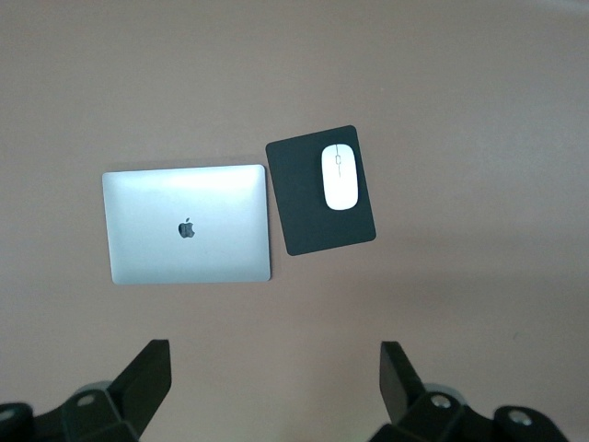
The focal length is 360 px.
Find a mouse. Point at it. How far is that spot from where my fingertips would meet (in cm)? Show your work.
Where the fingertips would meet: pixel (275, 359), depth ≈ 16.4 cm
Mouse: pixel (338, 177), depth ≈ 61.1 cm
Ahead = object depth - fingertip depth = 61.1 - 16.4 = 44.7 cm
Right of the fingertips ≈ 8.0 cm
Down from the fingertips ≈ -14.4 cm
Distance = √(ahead² + right² + down²) = √(44.7² + 8.0² + (-14.4)²) = 47.6 cm
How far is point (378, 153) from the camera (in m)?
0.63
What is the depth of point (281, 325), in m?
0.67
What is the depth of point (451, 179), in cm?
62.8
